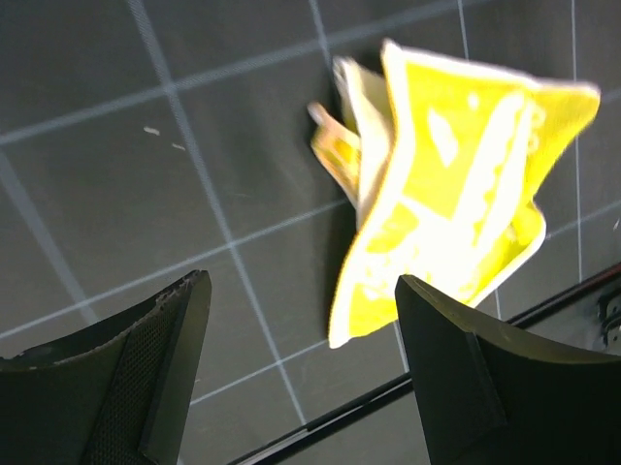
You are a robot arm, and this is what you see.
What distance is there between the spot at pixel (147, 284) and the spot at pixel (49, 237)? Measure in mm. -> 65
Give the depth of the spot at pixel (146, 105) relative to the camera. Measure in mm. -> 230
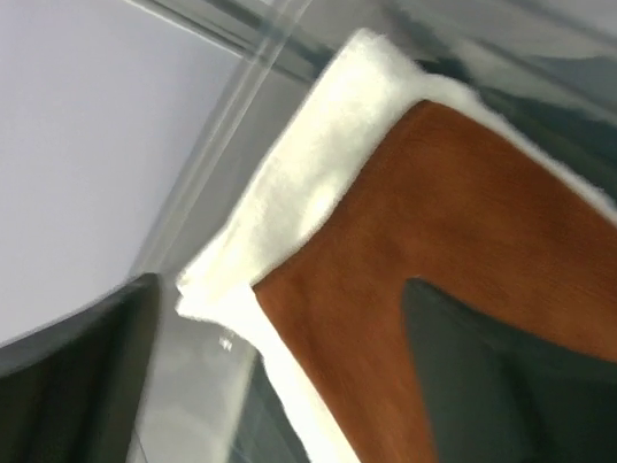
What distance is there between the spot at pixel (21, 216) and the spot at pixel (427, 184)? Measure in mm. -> 223
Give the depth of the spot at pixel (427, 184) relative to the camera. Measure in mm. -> 208
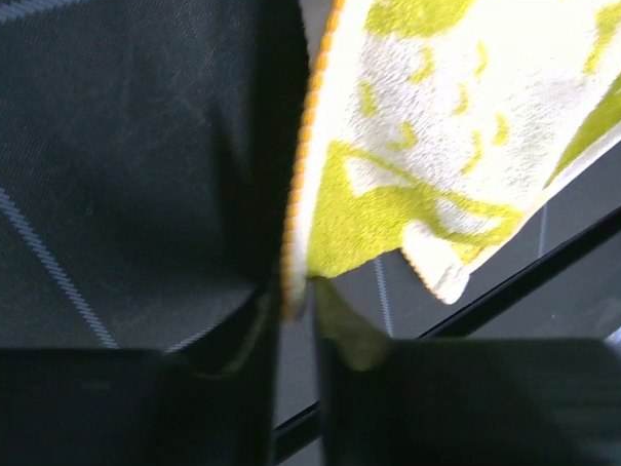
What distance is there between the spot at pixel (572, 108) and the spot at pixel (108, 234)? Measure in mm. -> 164
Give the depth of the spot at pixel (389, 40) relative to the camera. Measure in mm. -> 116
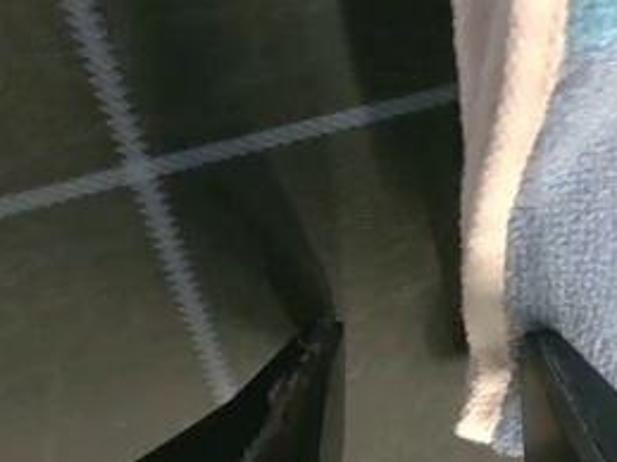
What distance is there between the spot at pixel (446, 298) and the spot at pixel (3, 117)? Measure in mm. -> 72
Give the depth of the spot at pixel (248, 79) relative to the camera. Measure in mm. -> 125
